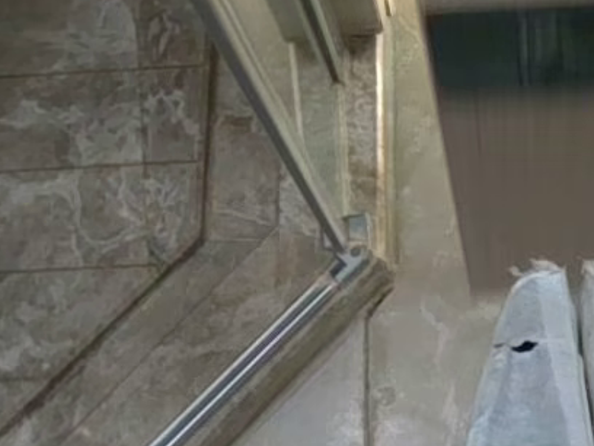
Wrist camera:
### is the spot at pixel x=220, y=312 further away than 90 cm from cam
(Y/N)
N

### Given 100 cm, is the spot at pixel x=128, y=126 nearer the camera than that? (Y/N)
Y

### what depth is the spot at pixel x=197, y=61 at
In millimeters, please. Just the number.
734

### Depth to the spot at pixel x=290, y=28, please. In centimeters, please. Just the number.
58.8

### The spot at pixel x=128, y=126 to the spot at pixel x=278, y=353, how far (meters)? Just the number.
0.215

